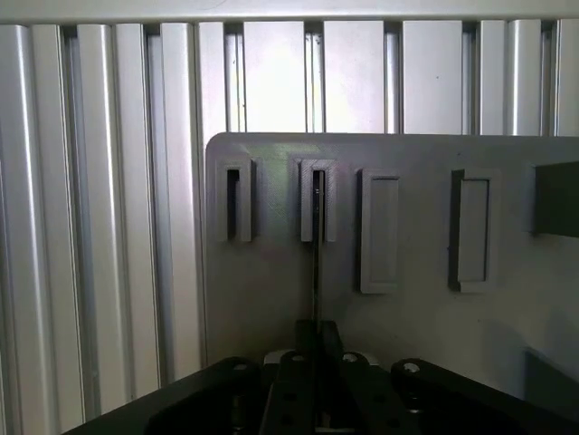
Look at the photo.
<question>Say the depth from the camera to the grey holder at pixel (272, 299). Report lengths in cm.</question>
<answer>~17.5 cm</answer>
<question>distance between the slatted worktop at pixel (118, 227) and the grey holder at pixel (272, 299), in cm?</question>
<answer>~8.6 cm</answer>
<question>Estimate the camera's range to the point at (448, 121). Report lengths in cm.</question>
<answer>~17.9 cm</answer>
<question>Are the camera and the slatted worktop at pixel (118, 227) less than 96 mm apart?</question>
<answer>No</answer>
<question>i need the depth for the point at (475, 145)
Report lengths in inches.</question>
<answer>~6.8 in</answer>
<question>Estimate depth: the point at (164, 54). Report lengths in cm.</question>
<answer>~17.4 cm</answer>
